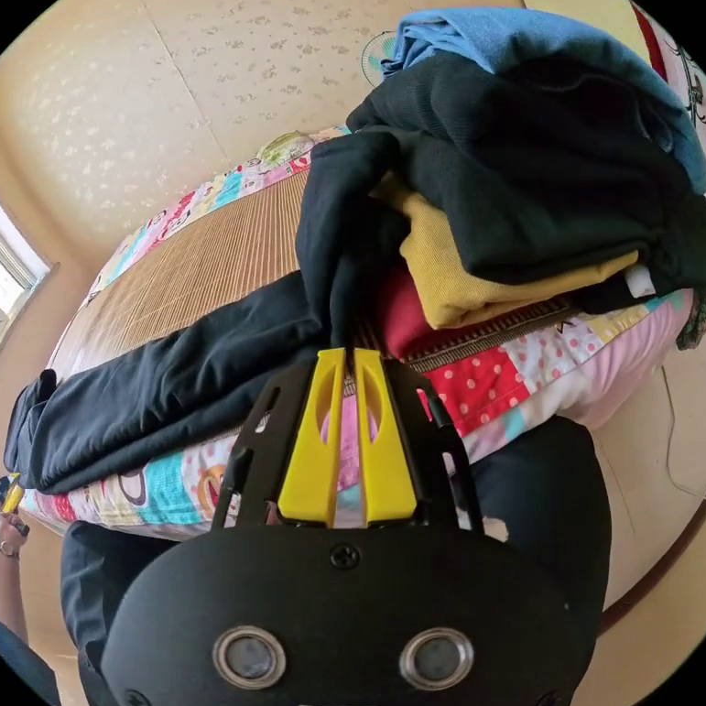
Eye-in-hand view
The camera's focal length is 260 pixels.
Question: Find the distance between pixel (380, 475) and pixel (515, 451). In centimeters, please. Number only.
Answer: 18.8

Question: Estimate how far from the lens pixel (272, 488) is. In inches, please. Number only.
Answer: 2.4

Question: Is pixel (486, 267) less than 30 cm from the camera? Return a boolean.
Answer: True

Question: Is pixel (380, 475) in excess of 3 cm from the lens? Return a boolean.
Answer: True

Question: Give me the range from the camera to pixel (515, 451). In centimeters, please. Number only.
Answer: 18.9

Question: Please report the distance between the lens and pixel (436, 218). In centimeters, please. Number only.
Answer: 17.7

